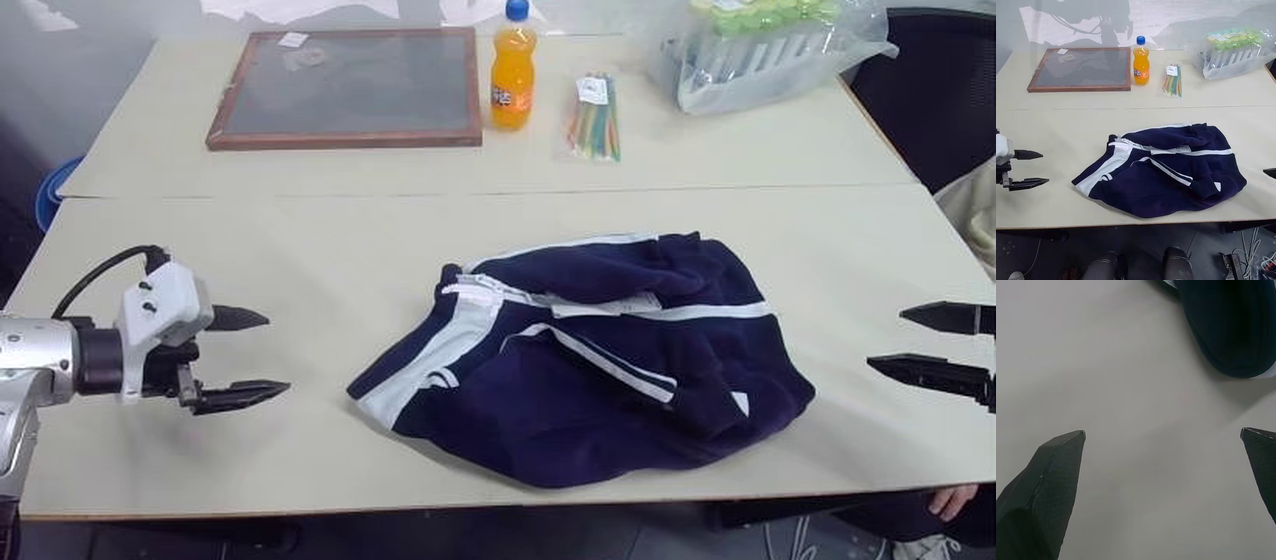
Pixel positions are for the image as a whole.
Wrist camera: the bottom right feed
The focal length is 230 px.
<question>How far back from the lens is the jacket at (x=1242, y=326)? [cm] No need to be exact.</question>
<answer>I'd say 16 centimeters.</answer>
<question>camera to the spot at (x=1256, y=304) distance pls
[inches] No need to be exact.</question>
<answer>About 6 inches from the camera.</answer>
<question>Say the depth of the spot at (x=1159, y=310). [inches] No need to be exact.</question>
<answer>Approximately 8 inches.</answer>
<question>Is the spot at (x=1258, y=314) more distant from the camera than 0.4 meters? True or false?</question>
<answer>False</answer>
